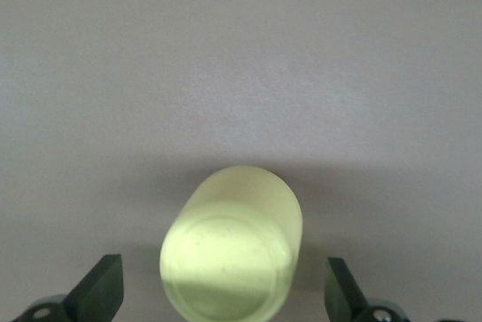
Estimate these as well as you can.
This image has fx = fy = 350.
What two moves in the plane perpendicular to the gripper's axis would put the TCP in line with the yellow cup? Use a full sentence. In the plane normal to the approach direction, the tool must move to align with the yellow cup by 3 mm to the right and 20 mm up.
